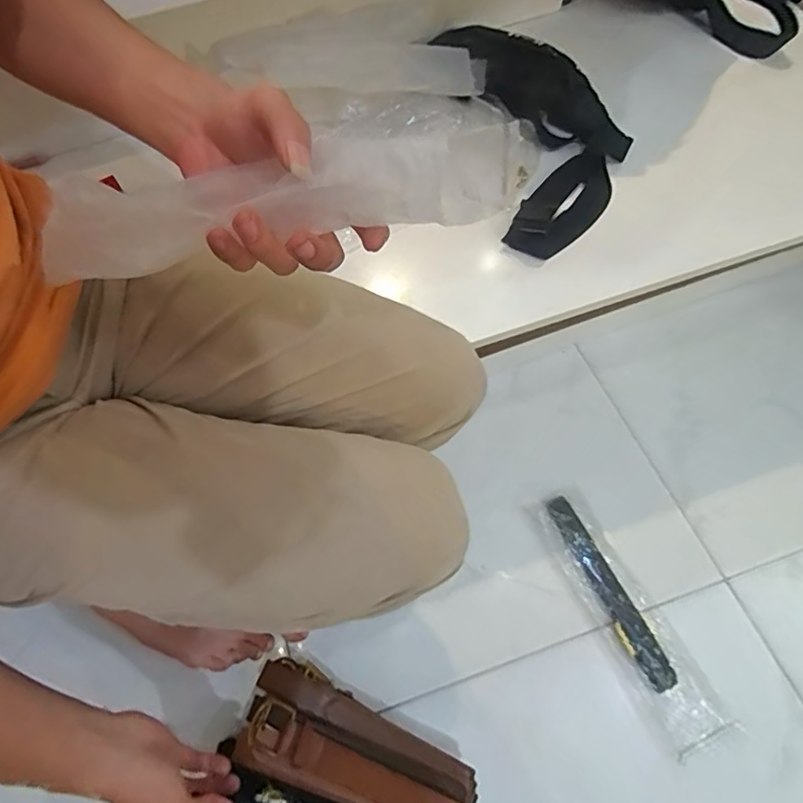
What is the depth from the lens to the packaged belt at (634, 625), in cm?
70.2
